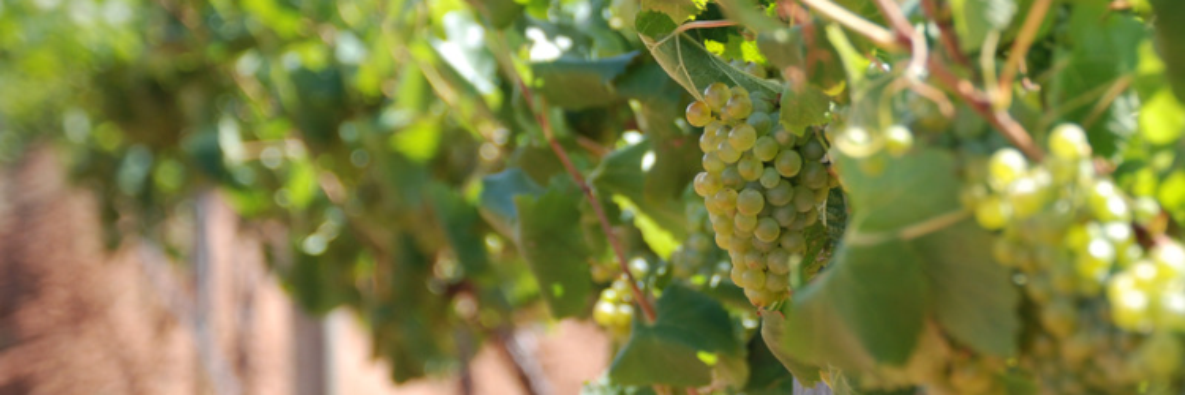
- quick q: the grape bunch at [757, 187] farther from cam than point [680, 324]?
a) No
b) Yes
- a)
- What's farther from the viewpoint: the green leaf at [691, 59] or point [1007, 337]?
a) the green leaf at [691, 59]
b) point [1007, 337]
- a)
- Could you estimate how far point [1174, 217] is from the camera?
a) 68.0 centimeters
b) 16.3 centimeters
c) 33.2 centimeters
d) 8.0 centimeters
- a)
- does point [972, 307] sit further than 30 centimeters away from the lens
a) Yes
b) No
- a)
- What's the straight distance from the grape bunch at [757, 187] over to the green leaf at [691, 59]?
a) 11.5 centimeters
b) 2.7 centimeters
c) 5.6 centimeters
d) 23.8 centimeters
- a)
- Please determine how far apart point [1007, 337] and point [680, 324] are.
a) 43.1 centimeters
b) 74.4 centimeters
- a)
